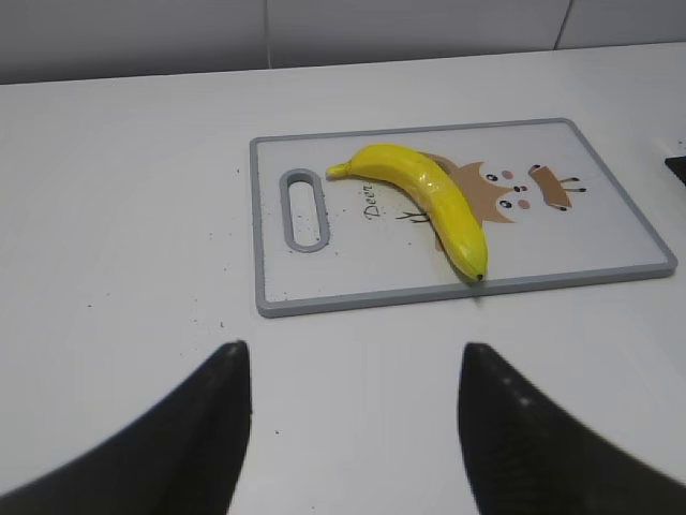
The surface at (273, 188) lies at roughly 49.8 centimeters from the camera.
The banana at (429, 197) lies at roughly 45.8 centimeters from the camera.
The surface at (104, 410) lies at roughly 35.1 centimeters from the camera.
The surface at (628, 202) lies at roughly 50.1 centimeters from the camera.
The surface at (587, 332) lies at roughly 40.8 centimeters from the camera.
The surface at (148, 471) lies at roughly 7.0 centimeters from the camera.
